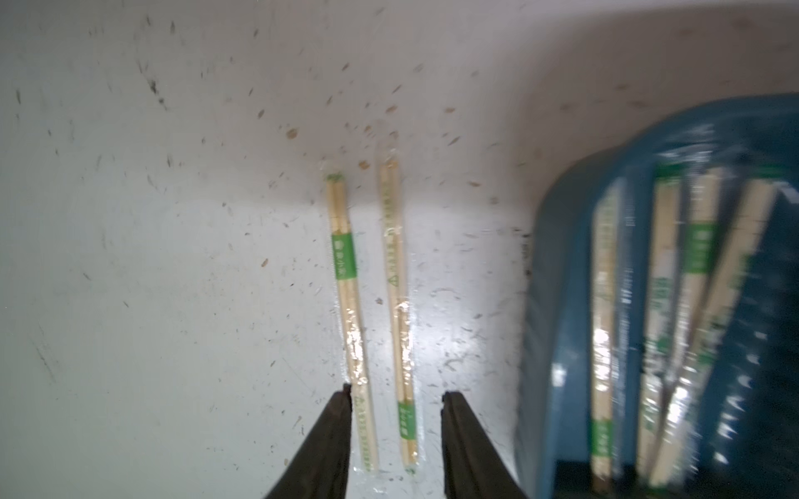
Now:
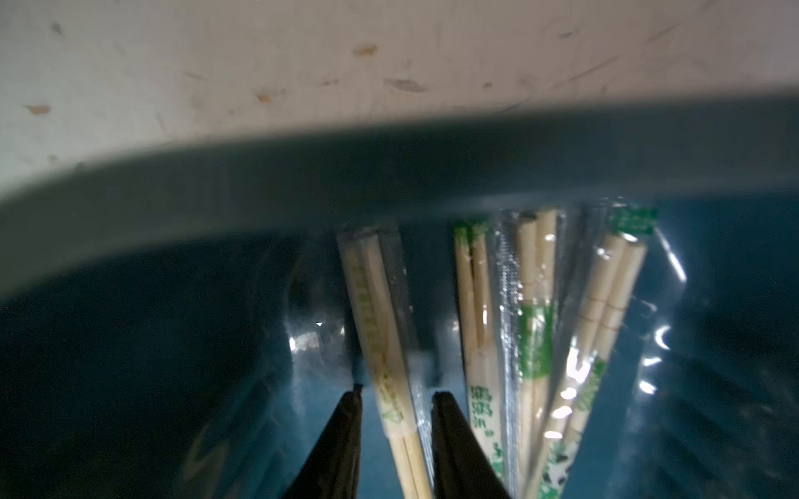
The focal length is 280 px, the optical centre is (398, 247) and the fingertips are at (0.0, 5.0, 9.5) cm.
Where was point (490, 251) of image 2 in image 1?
[678, 191]
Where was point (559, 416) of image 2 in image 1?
[714, 297]
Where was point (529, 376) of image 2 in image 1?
[694, 271]
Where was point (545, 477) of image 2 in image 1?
[703, 343]
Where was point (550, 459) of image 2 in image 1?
[706, 328]
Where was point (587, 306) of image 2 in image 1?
[736, 221]
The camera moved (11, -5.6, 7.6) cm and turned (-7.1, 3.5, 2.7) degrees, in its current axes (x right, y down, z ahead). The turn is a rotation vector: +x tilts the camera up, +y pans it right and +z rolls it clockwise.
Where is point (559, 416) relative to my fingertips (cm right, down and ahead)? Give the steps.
Match in image 1: (714, 297)
Lens distortion: small
With the camera's turn undone = (714, 297) rotated by (7.1, -3.5, -2.7) degrees = (676, 246)
Shift in y = 246 - 416 = -170 px
Pixels from centre = 246 - 247 = -1 px
Depth = (focal length × move down - pixels from centre × move ahead) / shift = (280 × (-5.6) - (-1) × 7.6) / (-170) = (-1568 - (-7.6)) / (-170) = -1560.4 / (-170) = 9.2 cm
Right of the camera ≈ 5.3 cm
Down from the camera ≈ 5.2 cm
From the fingertips = (right, down, depth) - fingertips = (5.3, 5.2, 9.2) - (0.0, 5.0, 9.5) = (5.3, 0.2, -0.3) cm
Would closing now pinch that exact spot? no
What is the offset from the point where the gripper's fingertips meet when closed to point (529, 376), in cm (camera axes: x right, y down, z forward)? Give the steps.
Match in image 1: (694, 271)
Lens distortion: small
With the camera's turn undone = (694, 271) rotated by (7.1, -3.5, -2.7) degrees = (660, 223)
Shift in y = 223 - 376 = -153 px
Pixels from centre = 223 - 247 = -24 px
Depth = (focal length × move down - pixels from centre × move ahead) / shift = (280 × (-5.6) - (-24) × 7.6) / (-153) = (-1568 - (-182.4)) / (-153) = -1385.6 / (-153) = 9.1 cm
Right of the camera ≈ 4.3 cm
Down from the camera ≈ 3.9 cm
From the fingertips = (right, down, depth) - fingertips = (4.3, 3.9, 9.1) - (0.0, 5.0, 9.5) = (4.3, -1.1, -0.4) cm
Would closing now pinch that exact spot? maybe
